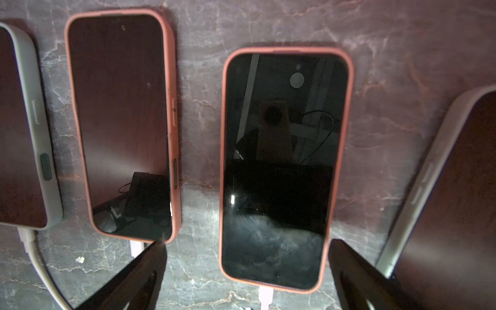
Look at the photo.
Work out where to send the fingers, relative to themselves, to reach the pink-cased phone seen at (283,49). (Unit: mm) right 21; up 92; forward 54
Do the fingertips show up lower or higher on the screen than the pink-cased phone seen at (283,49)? lower
